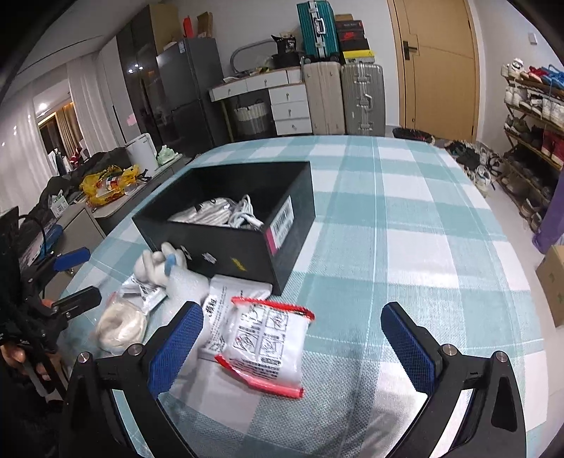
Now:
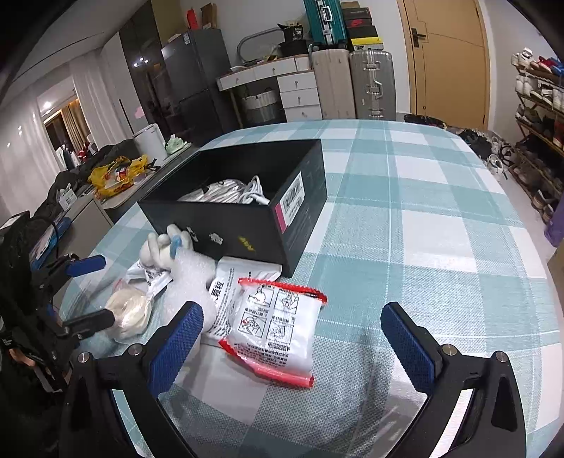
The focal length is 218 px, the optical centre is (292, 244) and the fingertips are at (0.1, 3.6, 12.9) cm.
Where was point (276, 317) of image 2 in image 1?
[268, 334]
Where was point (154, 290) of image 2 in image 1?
[149, 305]
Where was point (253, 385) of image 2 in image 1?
[247, 397]
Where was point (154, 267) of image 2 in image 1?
[148, 283]
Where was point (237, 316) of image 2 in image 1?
[231, 333]
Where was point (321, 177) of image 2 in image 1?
[309, 197]
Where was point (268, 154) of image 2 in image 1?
[258, 174]
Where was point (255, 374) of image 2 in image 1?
[248, 386]
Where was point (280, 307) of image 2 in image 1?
[271, 325]
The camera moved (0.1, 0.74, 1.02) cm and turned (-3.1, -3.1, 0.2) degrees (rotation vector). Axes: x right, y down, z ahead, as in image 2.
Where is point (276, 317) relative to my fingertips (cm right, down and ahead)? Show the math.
In image 1: (268, 334)
Lens distortion: small
Without the rotation = (268, 334) rotated by (3.1, 3.1, -0.2) degrees = (281, 320)
Disparity in x = 281 − 276 = 5 px, too small to triangulate
Estimated depth ≈ 12.5 cm
Right of the camera ≈ -1.0 cm
Down from the camera ≈ 4.4 cm
Offset = (right, down, depth) − fingertips = (-1.0, 4.4, 12.5) − (0.1, 3.6, 12.9) = (-1.1, 0.8, -0.4) cm
Would closing now pinch that exact spot? yes
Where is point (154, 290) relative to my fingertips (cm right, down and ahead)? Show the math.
In image 1: (149, 305)
Lens distortion: too large to triangulate
Estimated depth ≈ 18.1 cm
Right of the camera ≈ -13.7 cm
Down from the camera ≈ 4.6 cm
Offset = (right, down, depth) − fingertips = (-13.7, 4.6, 18.1) − (0.1, 3.6, 12.9) = (-13.8, 1.0, 5.2) cm
Would closing now pinch that exact spot? no
